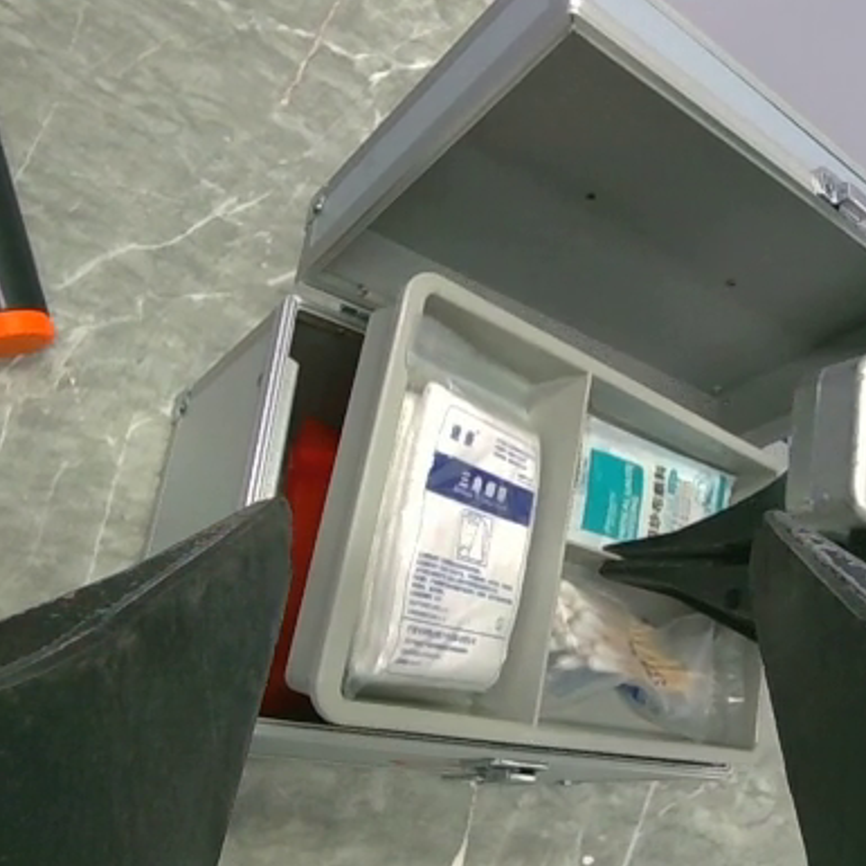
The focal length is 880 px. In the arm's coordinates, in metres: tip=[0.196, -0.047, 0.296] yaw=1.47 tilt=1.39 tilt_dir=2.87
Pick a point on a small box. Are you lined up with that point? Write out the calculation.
Small box: pixel (585, 196)
Going straight down, the gripper lands at: (45, 696)
Offset right in the picture ≈ 0.096 m
Offset up in the picture ≈ 0.176 m
Picture right, in the arm's axes = (cos(yaw), sin(yaw)) = (cos(1.47), sin(1.47)) = (0.101, 0.995)
Picture up, in the arm's axes = (-sin(yaw), cos(yaw)) = (-0.995, 0.101)
Move = offset right × picture right + offset up × picture up = 0.096 × (0.101, 0.995) + 0.176 × (-0.995, 0.101) = (-0.165, 0.113) m
New position = tip + move = (0.196, -0.047) + (-0.165, 0.113) = (0.031, 0.066) m
Length of the move = √((-0.165)² + 0.113²) = 0.200 m
Lined up (within 0.02 m)? 0.200 ≥ 0.02, so no
